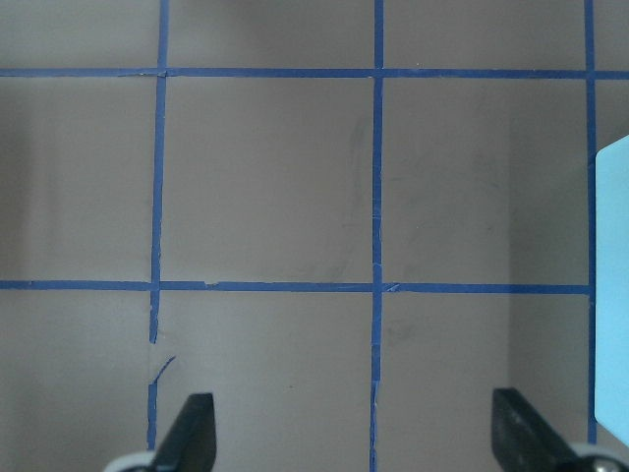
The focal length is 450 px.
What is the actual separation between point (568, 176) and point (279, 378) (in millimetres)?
392

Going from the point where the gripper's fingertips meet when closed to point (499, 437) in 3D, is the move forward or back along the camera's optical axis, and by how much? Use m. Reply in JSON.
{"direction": "back", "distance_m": 0.020}

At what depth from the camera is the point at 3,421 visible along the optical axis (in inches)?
19.84

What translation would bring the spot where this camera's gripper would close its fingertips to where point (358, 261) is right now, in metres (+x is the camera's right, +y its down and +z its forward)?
(0.031, -0.029, 0.346)

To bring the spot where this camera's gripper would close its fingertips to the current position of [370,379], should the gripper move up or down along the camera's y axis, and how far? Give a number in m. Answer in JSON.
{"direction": "down", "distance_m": 0.101}

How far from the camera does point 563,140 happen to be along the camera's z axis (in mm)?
506

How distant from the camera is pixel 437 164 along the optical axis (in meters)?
0.507

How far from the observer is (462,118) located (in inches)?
19.99

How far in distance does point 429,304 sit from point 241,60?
1.133 feet

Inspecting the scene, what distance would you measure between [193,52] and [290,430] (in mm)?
436

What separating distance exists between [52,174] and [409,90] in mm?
412

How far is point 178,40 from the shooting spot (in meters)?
0.513

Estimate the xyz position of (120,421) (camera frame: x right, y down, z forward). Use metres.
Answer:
(-0.222, 0.209, 0.503)

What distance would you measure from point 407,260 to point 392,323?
0.072m

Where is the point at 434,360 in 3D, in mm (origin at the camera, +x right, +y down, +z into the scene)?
(126, 141, 502)

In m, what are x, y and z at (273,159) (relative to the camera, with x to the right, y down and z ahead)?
(-0.052, -0.082, 0.509)

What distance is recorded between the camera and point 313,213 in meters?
0.507

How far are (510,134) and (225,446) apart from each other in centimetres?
47.0

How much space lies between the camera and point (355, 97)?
1.671ft

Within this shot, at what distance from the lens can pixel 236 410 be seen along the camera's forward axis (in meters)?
0.503

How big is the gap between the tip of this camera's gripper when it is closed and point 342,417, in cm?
37.1

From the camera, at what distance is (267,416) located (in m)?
0.502
